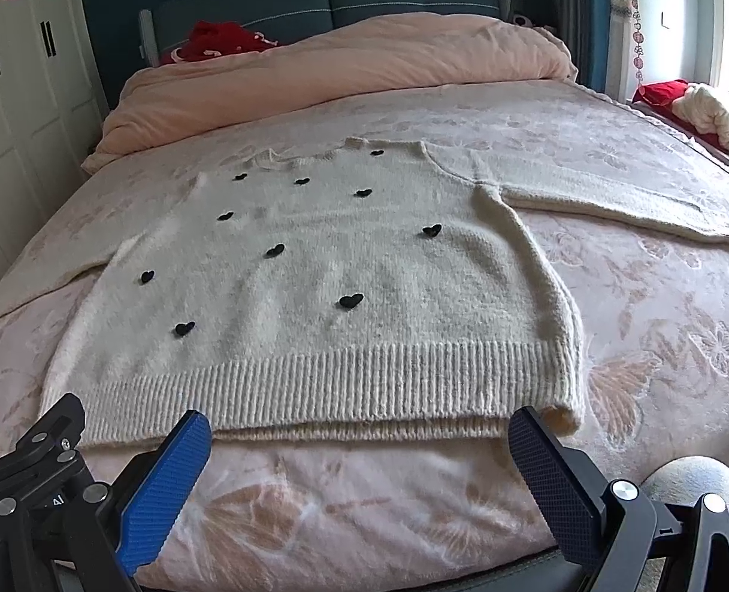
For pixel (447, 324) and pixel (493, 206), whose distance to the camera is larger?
pixel (493, 206)
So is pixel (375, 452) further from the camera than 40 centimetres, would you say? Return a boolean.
false
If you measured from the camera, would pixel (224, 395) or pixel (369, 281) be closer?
pixel (224, 395)
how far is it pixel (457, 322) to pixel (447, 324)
0.9 centimetres
